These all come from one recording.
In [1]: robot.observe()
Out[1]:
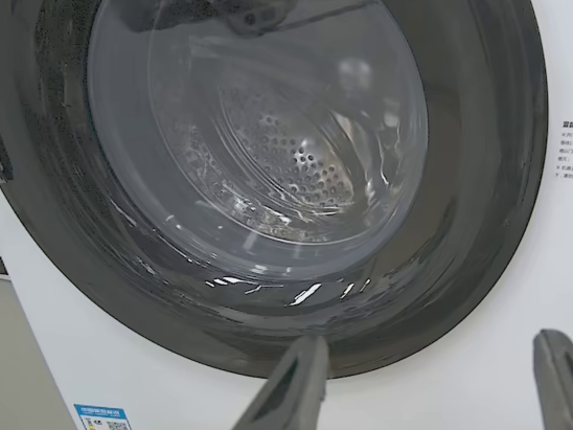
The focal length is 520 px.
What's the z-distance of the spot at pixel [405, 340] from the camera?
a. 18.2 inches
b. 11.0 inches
a.
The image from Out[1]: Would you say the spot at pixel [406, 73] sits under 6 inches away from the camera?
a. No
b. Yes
a.
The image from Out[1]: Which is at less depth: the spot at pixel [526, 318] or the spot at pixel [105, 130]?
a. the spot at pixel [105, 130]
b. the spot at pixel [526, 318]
b.
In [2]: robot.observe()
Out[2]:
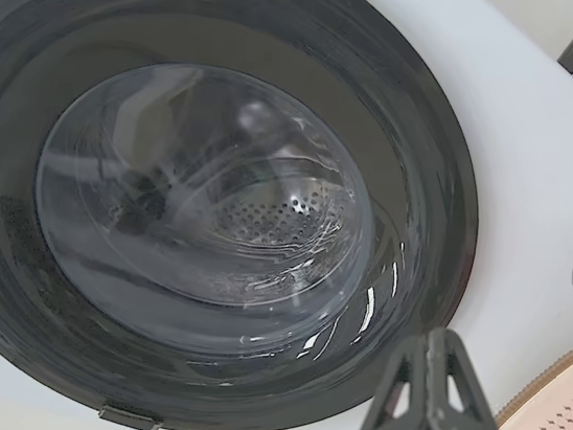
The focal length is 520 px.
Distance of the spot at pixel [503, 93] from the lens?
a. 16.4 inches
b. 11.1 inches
a.
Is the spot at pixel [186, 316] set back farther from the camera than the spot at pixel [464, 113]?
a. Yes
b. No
a.
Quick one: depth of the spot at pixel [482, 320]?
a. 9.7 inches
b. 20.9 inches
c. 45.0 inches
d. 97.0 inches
b.
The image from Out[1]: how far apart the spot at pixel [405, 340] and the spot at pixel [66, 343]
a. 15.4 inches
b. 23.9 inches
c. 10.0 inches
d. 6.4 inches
a.
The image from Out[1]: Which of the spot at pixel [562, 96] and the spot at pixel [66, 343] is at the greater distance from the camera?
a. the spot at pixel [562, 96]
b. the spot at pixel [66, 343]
b.
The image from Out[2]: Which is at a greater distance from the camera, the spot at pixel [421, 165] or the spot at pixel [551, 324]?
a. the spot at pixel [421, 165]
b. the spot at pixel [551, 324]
b.
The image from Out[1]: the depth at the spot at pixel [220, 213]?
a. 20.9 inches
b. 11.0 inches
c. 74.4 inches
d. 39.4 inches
a.
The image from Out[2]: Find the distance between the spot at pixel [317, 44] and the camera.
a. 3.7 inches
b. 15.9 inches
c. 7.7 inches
b.
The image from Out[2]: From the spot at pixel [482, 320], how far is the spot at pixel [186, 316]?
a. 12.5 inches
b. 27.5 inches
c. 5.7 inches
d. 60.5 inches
a.
